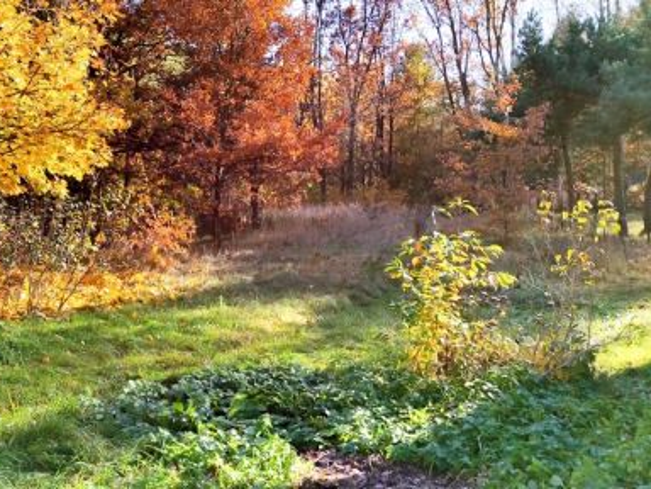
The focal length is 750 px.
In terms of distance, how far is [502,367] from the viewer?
20.9 ft

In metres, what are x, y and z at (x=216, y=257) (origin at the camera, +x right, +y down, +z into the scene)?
(-2.06, 0.24, 13.98)

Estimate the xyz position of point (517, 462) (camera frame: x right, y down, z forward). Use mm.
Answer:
(1066, 1217, 4326)

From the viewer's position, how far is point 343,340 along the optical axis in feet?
28.4

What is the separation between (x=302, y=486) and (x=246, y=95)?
12.4 metres

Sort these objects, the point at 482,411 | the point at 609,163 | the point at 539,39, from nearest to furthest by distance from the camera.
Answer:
the point at 482,411
the point at 539,39
the point at 609,163

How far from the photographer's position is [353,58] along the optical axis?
92.3ft

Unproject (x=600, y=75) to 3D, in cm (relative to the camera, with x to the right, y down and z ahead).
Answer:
(750, -463, 2148)

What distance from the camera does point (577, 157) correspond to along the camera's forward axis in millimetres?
32673

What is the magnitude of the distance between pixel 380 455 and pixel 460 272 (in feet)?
6.20

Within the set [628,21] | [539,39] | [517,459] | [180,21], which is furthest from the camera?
[628,21]

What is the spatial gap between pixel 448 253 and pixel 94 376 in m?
3.21

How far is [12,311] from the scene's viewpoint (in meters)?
8.32

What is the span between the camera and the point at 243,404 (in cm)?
511

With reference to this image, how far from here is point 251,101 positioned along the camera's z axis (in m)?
15.5

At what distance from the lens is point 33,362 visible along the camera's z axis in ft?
21.5

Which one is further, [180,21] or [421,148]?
[421,148]

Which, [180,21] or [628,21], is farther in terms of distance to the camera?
[628,21]

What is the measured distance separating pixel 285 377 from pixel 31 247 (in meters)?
4.36

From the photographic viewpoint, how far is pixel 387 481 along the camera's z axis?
14.2ft

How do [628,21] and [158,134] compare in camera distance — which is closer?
[158,134]

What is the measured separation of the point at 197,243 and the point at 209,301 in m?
6.21

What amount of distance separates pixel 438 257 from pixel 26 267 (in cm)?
540
